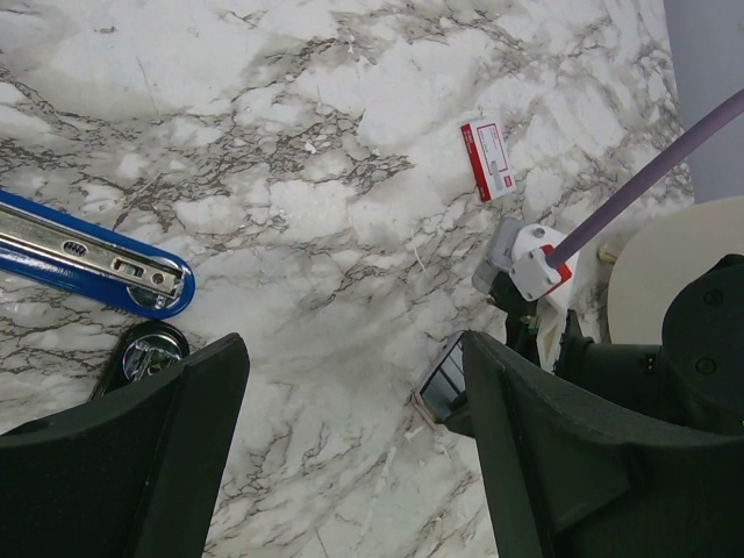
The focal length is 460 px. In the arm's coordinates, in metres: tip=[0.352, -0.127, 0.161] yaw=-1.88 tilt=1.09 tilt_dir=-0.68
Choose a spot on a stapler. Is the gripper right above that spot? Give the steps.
Stapler: pixel (99, 262)
Going straight down, the gripper lands at: (220, 337)
Offset right in the image ~ -0.065 m
Offset up in the image ~ 0.036 m
Image right, in the arm's axes = (cos(yaw), sin(yaw)) = (cos(-1.88), sin(-1.88)) = (-0.304, -0.953)
Image up, in the arm's axes = (-sin(yaw), cos(yaw)) = (0.953, -0.304)
Move = offset right * image right + offset up * image up = -0.065 * (-0.304, -0.953) + 0.036 * (0.953, -0.304) = (0.054, 0.051) m
Target = tip + move = (0.352, -0.127) + (0.054, 0.051) = (0.406, -0.076) m
Distance to move = sqrt(0.054**2 + 0.051**2) = 0.074 m
Lined up (within 0.02 m)? 0.074 >= 0.02, so no
